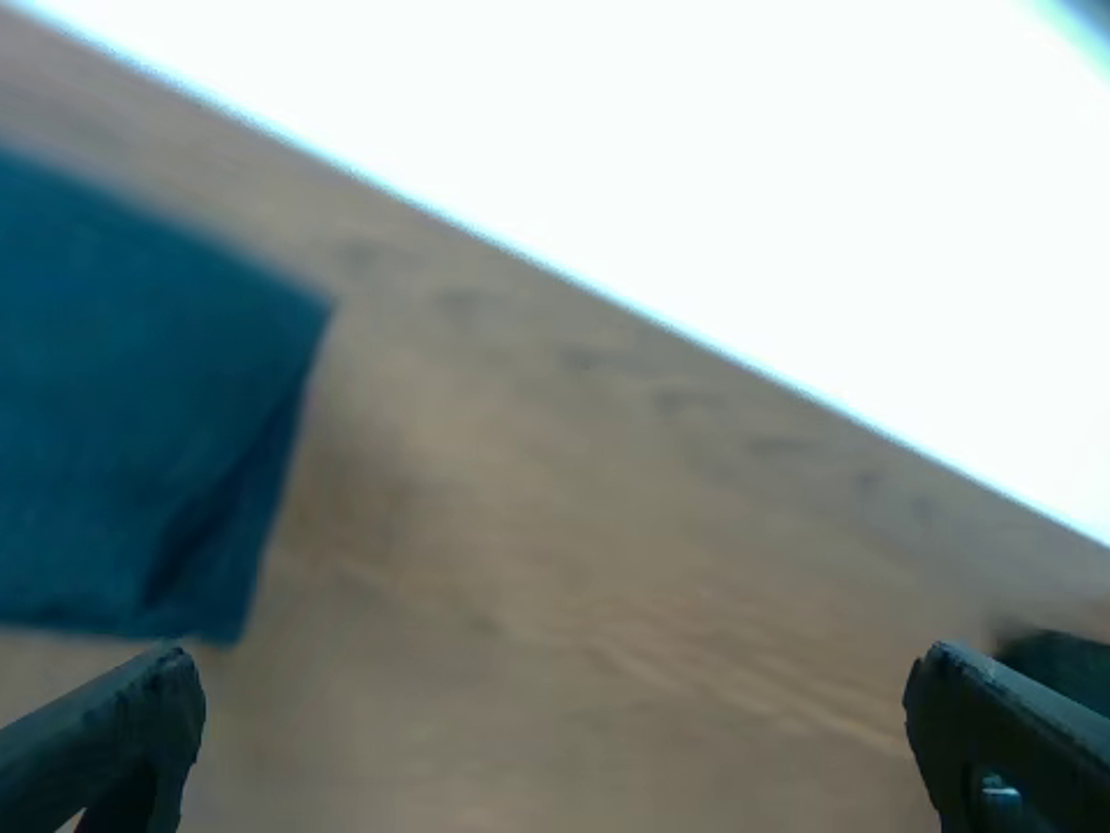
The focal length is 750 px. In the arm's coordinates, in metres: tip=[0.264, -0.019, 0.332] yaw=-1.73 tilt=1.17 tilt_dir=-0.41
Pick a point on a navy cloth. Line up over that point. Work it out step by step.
Navy cloth: at (61, 357)
Spot straight below the gripper: below the image
Gap right in the image ≈ -0.129 m
Gap up in the image ≈ 0.229 m
Image right, in the arm's axes = (cos(yaw), sin(yaw)) = (cos(-1.73), sin(-1.73)) = (-0.159, -0.987)
Image up, in the arm's axes = (-sin(yaw), cos(yaw)) = (0.987, -0.159)
Move = gap right × image right + gap up × image up = -0.129 × (-0.159, -0.987) + 0.229 × (0.987, -0.159) = (0.247, 0.091) m
Goal = tip + move = (0.264, -0.019) + (0.247, 0.091) = (0.511, 0.072) m
Distance to move = √(0.247² + 0.091²) = 0.263 m
Lined up already (within 0.02 m)? 0.263 ≥ 0.02, so no
